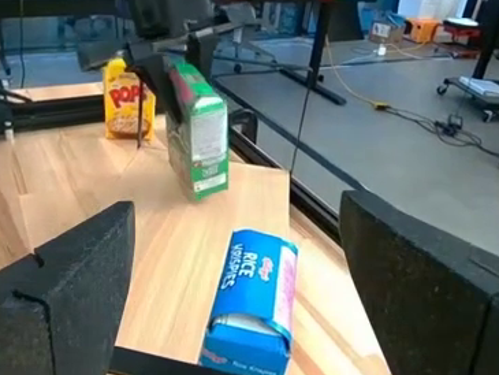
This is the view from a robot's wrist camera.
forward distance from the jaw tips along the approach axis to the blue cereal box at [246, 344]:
4.4 centimetres
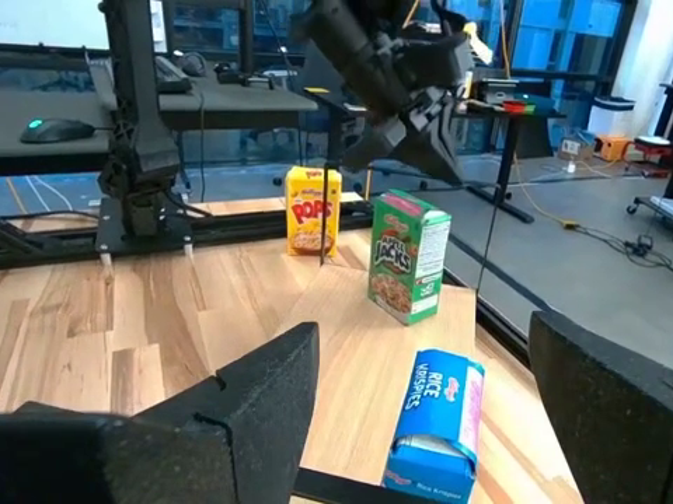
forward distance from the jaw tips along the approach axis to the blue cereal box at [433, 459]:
4.7 centimetres
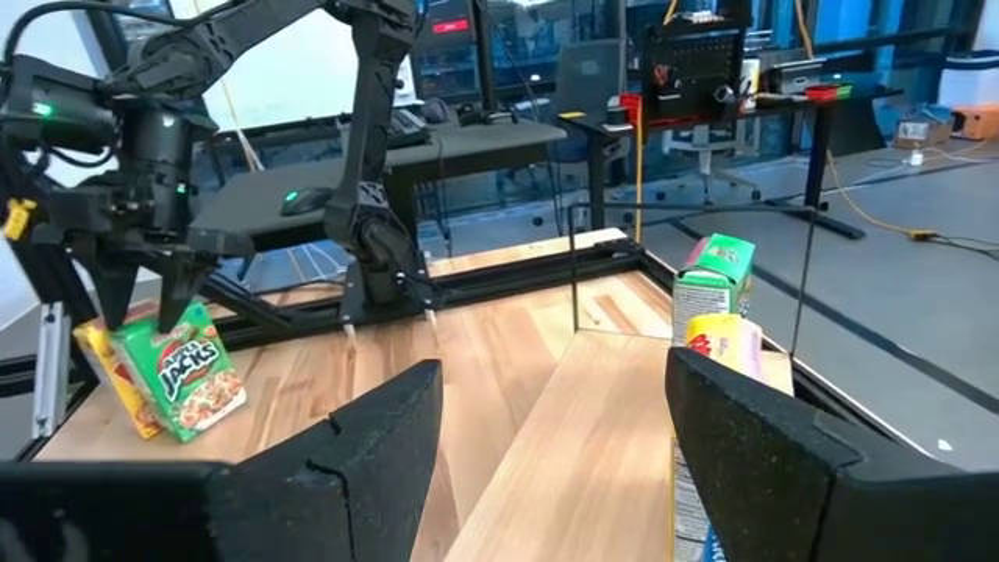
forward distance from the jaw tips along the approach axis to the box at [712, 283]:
21.7 centimetres
